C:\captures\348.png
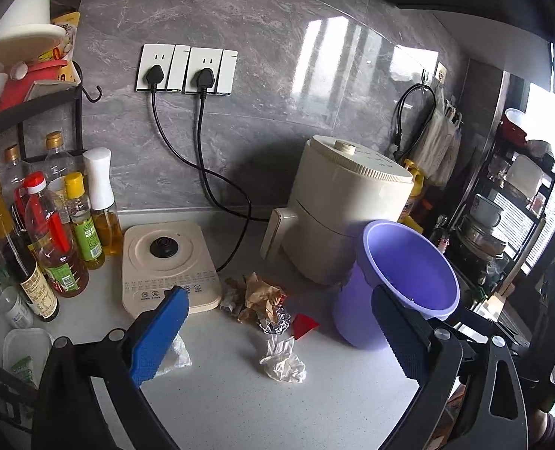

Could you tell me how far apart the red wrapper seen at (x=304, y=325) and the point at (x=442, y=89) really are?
~82.5cm
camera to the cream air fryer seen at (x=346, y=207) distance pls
That's 36.3cm.
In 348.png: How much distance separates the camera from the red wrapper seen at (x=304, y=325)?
It's roughly 35.1cm from the lens.
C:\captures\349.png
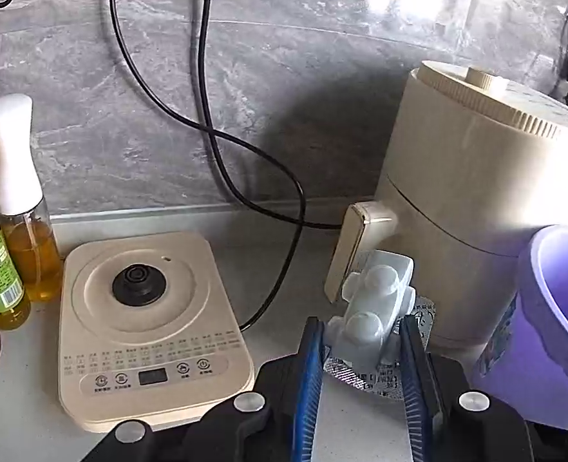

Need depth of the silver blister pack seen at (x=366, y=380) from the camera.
Looks like 11.8cm.
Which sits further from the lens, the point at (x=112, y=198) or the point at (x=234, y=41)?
The point at (x=112, y=198), by depth.
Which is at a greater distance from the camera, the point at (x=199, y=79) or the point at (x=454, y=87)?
The point at (x=199, y=79).
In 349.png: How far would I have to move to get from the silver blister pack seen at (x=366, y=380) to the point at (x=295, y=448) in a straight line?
It's about 5.2cm.
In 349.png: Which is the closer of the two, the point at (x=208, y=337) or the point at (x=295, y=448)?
the point at (x=295, y=448)
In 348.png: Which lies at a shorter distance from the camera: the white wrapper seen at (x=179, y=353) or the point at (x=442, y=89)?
It looks like the white wrapper seen at (x=179, y=353) is nearer.
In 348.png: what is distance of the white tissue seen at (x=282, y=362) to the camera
That's 30.3cm.
